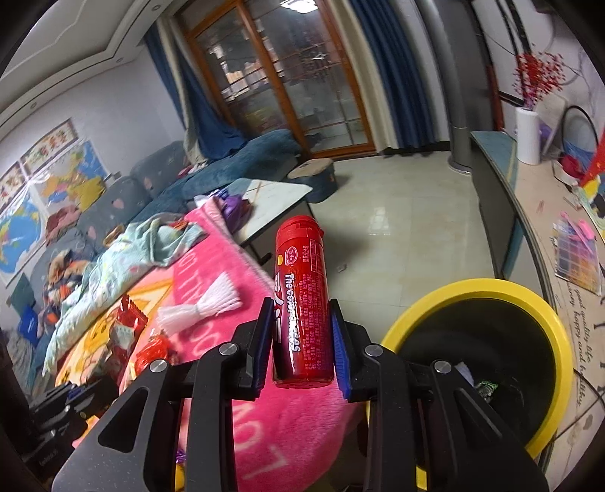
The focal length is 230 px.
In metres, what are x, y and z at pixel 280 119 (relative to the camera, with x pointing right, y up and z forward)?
(-0.227, 1.431, 2.299)

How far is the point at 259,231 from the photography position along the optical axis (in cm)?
80.7

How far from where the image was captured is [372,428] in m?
0.048

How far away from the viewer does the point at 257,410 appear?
7.48 inches

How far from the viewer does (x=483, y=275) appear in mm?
739

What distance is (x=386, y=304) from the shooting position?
0.856 meters

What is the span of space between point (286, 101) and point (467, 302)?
96.48 inches

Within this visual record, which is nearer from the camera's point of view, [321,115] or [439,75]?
[439,75]

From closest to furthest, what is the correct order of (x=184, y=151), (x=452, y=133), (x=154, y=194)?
1. (x=452, y=133)
2. (x=154, y=194)
3. (x=184, y=151)

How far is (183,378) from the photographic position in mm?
67

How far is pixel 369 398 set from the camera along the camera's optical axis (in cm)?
6.4

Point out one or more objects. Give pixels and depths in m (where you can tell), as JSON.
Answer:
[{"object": "glass doors", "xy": [287, 87]}, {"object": "red tube", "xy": [302, 302], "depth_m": 0.104}]

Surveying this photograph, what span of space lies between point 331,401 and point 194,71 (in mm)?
3125

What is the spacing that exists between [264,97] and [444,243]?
232.0cm

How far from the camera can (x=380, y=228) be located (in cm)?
121.4

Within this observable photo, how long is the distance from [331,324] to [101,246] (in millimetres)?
2766

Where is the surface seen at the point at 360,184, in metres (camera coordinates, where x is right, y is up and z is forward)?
(0.451, 0.479, 1.657)

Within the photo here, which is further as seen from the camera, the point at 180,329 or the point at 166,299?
the point at 166,299
